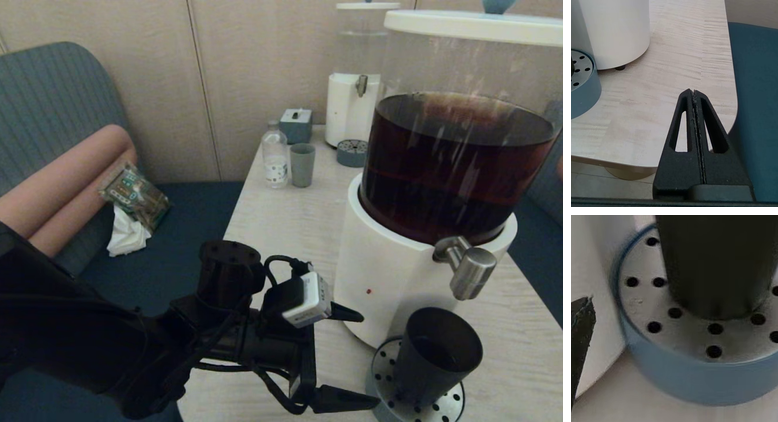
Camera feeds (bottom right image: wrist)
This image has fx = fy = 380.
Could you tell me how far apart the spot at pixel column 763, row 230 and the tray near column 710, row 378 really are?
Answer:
~8.5 cm
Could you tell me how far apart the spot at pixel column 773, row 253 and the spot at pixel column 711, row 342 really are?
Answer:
~5.6 cm
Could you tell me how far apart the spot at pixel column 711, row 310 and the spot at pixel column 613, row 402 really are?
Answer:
~8.8 cm
